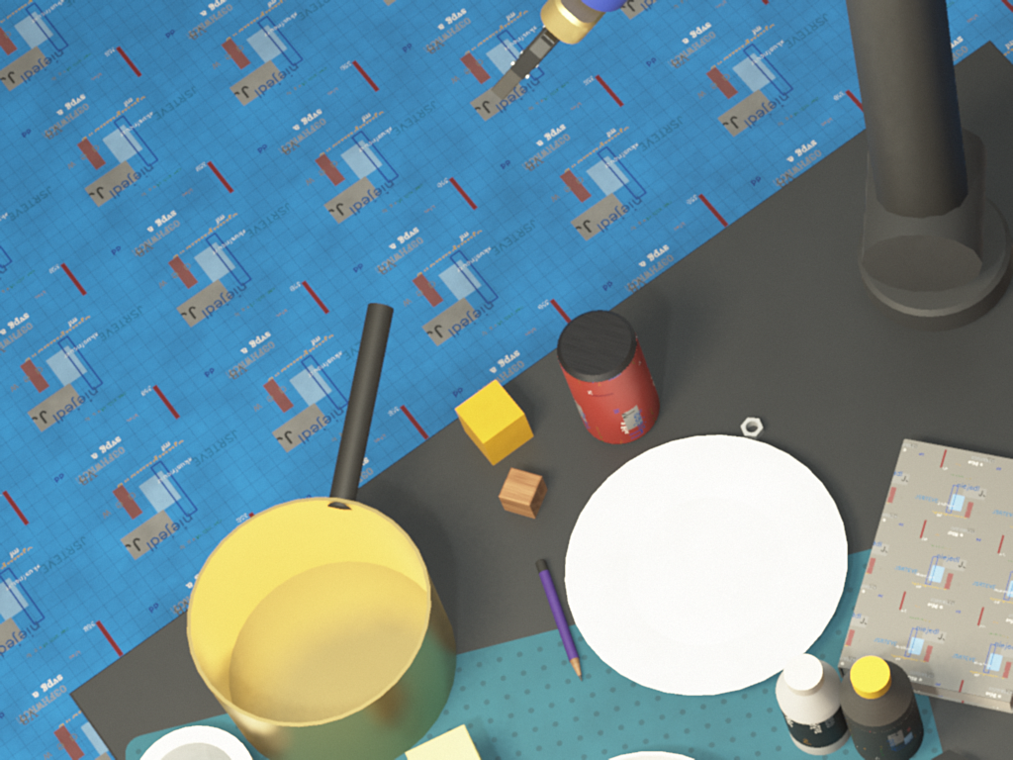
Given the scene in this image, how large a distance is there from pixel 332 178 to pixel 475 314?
0.766ft

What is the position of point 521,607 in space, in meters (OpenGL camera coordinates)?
(0.013, -0.186, -3.565)

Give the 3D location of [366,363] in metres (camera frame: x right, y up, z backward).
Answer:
(-0.114, 0.013, -3.539)

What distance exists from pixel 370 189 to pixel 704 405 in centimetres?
99.0

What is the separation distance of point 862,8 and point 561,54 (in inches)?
53.36

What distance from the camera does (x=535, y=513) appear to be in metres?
3.595

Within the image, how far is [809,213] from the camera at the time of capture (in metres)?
3.681

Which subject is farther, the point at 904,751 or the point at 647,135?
the point at 647,135

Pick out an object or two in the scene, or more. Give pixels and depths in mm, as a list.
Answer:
- can (608, 376): 3510 mm
- book (942, 578): 3477 mm

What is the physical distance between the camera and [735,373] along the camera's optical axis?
3.625 meters

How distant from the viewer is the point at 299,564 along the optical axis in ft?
11.817

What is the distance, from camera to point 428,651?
3.461 metres

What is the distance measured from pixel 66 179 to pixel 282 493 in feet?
1.518

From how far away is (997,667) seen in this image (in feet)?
11.262

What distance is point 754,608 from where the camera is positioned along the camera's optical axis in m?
3.518

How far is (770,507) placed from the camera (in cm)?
355.4

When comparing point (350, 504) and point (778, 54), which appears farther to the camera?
point (778, 54)

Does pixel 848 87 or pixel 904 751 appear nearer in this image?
pixel 904 751
